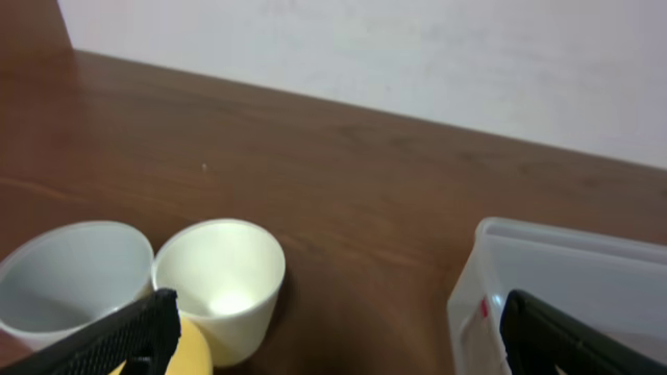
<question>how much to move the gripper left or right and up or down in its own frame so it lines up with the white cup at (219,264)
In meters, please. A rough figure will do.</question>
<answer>Left 0.09 meters, down 0.09 meters</answer>
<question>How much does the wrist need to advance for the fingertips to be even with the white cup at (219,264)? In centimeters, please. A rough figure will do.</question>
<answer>Around 13 centimeters</answer>
